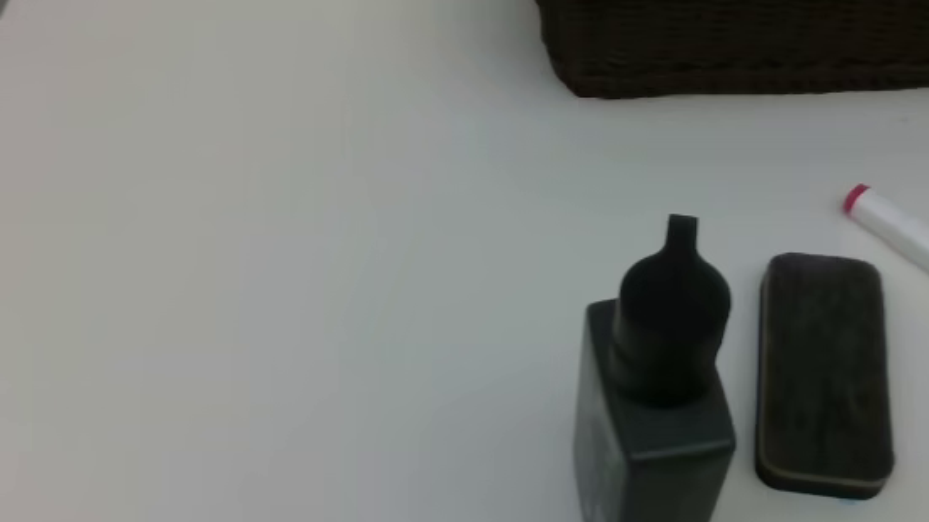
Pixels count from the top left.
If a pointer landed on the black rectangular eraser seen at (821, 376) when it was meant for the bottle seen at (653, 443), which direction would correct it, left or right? left
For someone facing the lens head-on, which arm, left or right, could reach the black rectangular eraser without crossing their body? left
